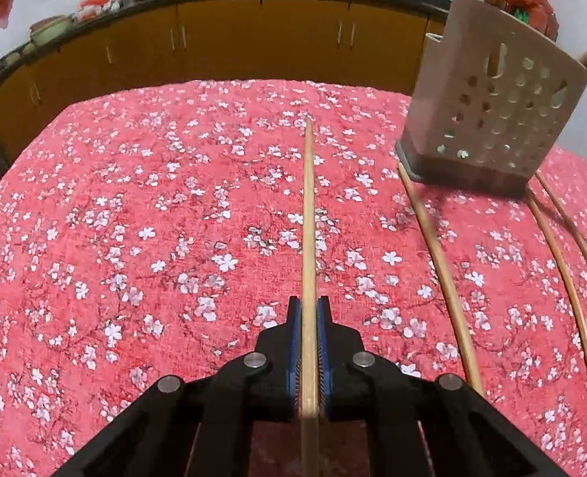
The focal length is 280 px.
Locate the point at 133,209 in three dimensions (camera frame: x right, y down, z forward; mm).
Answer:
(-108, -19, 166)

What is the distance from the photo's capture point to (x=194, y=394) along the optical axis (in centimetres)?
6.4

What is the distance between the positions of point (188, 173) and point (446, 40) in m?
0.197

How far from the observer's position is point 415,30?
0.927 meters

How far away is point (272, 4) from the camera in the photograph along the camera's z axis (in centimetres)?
86.7

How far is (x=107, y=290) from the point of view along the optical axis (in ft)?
0.424

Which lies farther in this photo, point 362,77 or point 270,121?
point 362,77

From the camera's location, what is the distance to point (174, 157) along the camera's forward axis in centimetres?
20.1

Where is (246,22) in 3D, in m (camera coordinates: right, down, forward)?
(-0.219, -0.931, 0.931)

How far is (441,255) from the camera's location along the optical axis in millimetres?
151

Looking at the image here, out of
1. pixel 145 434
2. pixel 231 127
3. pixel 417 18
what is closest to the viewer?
pixel 145 434

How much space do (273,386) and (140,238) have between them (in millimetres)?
128

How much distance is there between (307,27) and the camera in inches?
37.77

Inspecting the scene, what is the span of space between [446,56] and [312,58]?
1.194 meters

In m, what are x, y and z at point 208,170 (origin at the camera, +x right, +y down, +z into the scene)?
(-0.062, -0.049, 0.192)

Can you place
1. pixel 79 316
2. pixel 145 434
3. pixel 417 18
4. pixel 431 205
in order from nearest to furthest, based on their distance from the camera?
1. pixel 145 434
2. pixel 79 316
3. pixel 431 205
4. pixel 417 18

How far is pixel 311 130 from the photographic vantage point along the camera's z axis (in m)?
0.227

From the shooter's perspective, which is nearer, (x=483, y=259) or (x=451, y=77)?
(x=451, y=77)

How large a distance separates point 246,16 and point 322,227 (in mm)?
1223

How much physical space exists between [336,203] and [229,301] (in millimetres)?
91

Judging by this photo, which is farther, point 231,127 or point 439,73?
point 231,127

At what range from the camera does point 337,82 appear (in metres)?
1.180

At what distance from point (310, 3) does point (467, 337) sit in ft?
4.214
